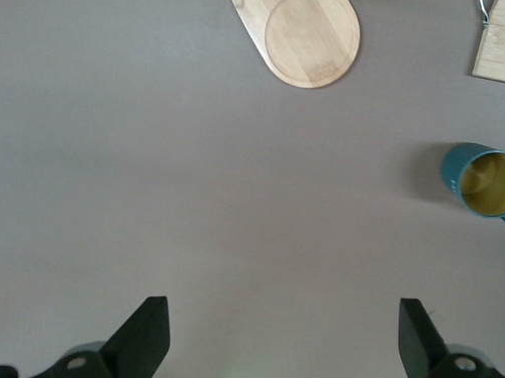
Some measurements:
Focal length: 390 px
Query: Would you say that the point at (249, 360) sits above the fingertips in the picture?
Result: No.
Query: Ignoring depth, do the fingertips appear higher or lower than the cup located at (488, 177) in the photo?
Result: The fingertips are lower in the photo.
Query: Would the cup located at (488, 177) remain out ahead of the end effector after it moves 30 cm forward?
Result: yes
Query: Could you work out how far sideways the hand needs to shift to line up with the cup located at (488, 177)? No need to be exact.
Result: My estimate is 25 cm right.
